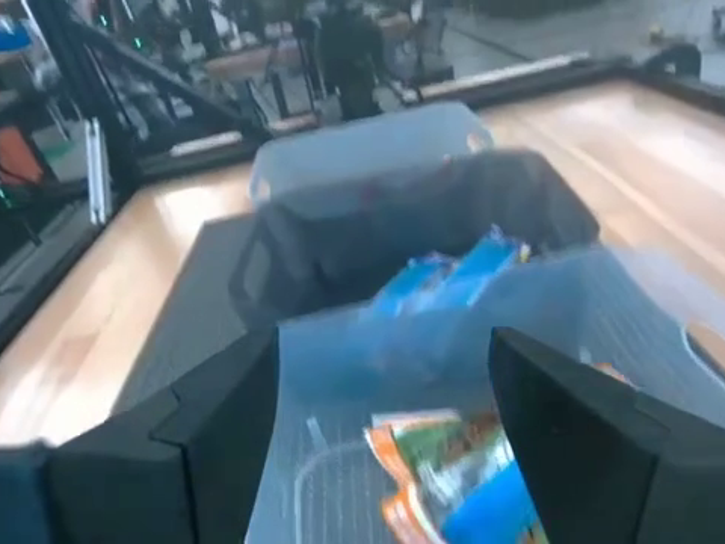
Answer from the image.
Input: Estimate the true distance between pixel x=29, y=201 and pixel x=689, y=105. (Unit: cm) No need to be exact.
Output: About 92 centimetres.
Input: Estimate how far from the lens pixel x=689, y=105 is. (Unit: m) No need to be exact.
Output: It's 0.57 metres away.
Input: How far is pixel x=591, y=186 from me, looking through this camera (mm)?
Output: Roughly 455 millimetres.
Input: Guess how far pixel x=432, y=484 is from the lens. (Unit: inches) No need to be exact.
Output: Approximately 7 inches.
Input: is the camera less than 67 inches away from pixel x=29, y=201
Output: Yep
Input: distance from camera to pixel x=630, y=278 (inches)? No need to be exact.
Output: Its depth is about 9 inches.
